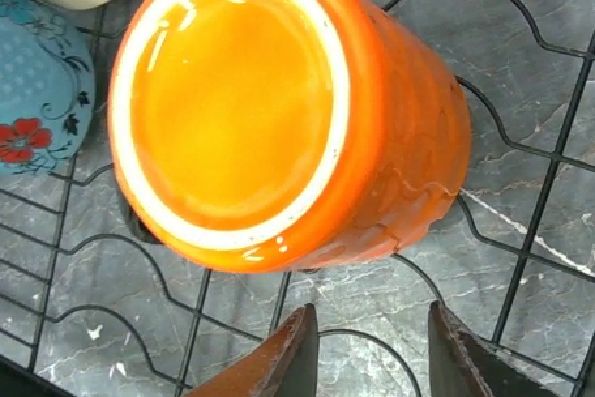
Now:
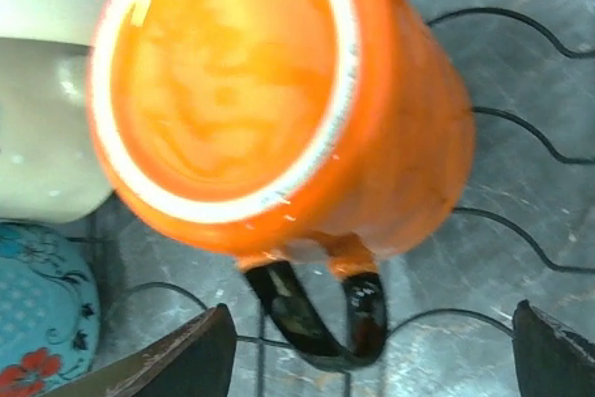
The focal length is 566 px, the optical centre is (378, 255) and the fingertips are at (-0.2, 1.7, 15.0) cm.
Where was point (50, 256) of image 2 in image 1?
[57, 36]
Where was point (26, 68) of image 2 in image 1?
out of view
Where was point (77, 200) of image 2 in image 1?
out of view
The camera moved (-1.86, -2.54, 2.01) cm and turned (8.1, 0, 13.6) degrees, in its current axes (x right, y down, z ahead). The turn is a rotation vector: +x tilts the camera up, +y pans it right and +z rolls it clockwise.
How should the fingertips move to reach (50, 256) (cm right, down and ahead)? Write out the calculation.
Match in image 1: (57, 36)
Lens distortion: small
Without the rotation = (57, 36) rotated by (-8.1, 0, -13.6) degrees = (36, 200)
Parallax in y = 200 − 256 = -56 px
Pixels from centre = 200 − 255 = -55 px
Depth = (focal length × move down − pixels from centre × move ahead) ÷ parallax = (566 × (-2.54) − (-55) × 2.01) ÷ (-56) = (-1437.64 − (-110.55)) ÷ (-56) = -1327.09 ÷ (-56) = 23.7 cm
Right of the camera = (x − centre x) × depth ÷ focal length = (50 − 378) × 23.7 ÷ 566 = -13.7 cm
Down from the camera = (y − centre y) × depth ÷ focal length = (256 − 255) × 23.7 ÷ 566 = 0.0 cm
Offset = (right, down, depth) − fingertips = (-13.7, 0.0, 23.7) − (-0.2, 1.7, 15.0) = (-13.5, -1.7, 8.7) cm
Is that point where the fingertips would close? no
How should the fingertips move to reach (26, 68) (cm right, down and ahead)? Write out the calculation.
Match in image 1: out of view, so can't triangulate
Depth ≈ 19.3 cm
Right of the camera = (x − centre x) × depth ÷ focal length = (26 − 378) × 19.3 ÷ 566 = -12.0 cm
Down from the camera = (y − centre y) × depth ÷ focal length = (68 − 255) × 19.3 ÷ 566 = -6.4 cm
Offset = (right, down, depth) − fingertips = (-12.0, -6.4, 19.3) − (-0.2, 1.7, 15.0) = (-11.8, -8.1, 4.3) cm
Is that point where the fingertips would close? no
